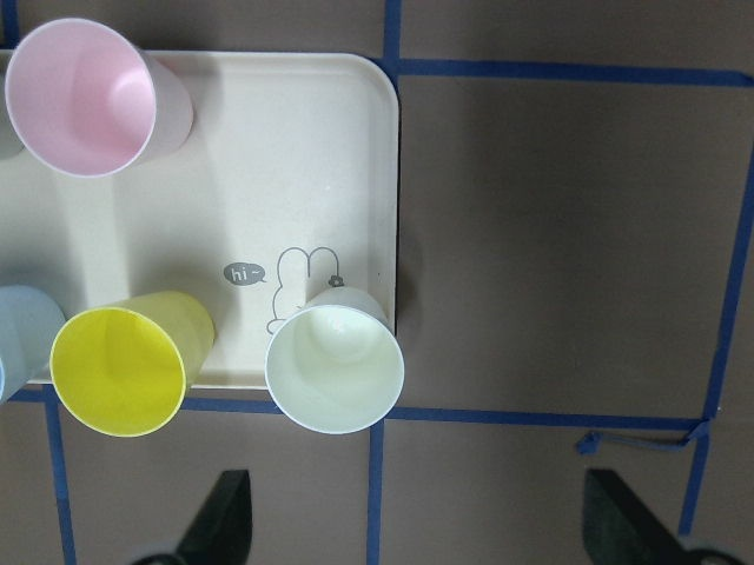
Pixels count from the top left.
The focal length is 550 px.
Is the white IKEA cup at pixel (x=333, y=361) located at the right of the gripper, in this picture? No
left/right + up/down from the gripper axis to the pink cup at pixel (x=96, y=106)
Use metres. left 0.181, up 0.143
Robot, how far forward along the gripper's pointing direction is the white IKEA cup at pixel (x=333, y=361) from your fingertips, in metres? 0.226
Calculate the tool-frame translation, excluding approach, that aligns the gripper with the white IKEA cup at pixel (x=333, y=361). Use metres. left 0.047, down 0.023
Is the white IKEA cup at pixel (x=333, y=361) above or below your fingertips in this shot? Above
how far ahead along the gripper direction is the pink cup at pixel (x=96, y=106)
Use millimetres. 176
